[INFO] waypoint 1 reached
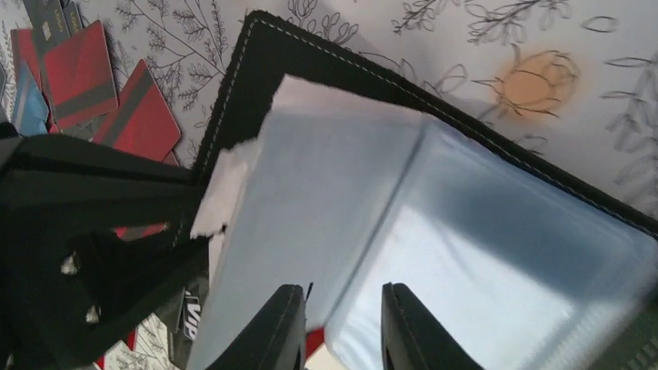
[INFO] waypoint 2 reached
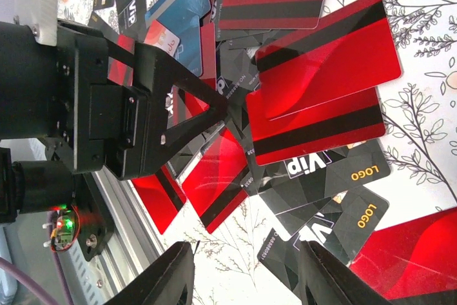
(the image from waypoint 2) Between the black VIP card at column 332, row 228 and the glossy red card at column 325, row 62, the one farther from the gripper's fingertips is the glossy red card.
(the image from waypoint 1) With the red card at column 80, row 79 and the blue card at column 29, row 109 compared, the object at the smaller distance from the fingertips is the red card.
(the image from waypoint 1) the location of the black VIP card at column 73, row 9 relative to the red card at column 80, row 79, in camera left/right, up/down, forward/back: 2 millimetres left, 45 millimetres up and 4 millimetres back
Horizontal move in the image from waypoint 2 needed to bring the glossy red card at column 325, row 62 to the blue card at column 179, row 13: left.
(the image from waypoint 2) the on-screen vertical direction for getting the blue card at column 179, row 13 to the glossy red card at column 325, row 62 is down
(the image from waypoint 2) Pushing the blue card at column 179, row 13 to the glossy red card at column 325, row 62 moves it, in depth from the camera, closer
